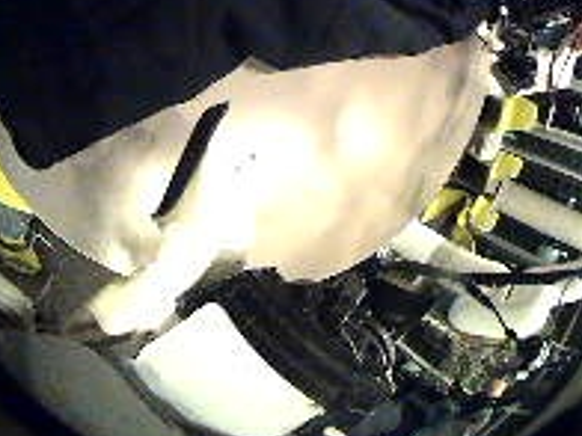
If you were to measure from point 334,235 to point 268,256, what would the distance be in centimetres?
9.4

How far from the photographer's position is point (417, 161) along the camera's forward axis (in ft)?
1.10

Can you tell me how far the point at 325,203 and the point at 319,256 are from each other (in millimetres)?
97

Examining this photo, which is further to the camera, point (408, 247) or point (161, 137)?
point (408, 247)

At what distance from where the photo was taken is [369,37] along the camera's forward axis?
128 mm

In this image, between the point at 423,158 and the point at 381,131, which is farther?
the point at 423,158

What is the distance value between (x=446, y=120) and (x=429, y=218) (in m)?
2.83

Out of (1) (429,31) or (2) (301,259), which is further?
(2) (301,259)

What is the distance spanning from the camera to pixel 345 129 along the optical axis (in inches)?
8.37

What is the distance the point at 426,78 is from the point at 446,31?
76mm

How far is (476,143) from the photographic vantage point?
267.8 cm

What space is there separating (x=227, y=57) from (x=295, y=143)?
0.10 metres

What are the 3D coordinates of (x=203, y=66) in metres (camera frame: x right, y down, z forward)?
(-0.055, -0.083, 0.107)

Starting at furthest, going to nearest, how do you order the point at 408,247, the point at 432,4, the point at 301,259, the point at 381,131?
the point at 408,247 > the point at 301,259 > the point at 381,131 > the point at 432,4

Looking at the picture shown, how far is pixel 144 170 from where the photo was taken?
149mm

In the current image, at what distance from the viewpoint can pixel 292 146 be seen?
195 mm

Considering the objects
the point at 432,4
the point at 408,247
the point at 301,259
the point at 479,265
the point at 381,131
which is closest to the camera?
the point at 432,4

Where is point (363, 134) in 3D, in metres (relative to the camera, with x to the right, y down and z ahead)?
(0.081, -0.086, 0.231)

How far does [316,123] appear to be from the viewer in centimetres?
19.1

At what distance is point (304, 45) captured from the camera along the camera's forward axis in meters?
0.12

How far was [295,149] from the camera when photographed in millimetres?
199

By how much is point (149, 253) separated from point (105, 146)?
10.6 cm

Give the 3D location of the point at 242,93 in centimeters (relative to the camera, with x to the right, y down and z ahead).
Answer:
(-3.7, -8.5, 14.3)
